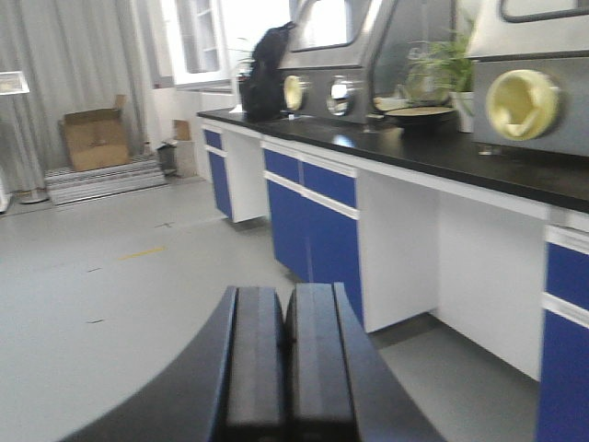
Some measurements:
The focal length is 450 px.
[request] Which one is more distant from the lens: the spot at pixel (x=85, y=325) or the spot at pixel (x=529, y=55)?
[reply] spot at pixel (x=85, y=325)
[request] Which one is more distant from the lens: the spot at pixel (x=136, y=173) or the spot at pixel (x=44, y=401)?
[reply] spot at pixel (x=136, y=173)
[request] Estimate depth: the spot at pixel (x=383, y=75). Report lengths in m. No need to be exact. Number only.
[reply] 1.6
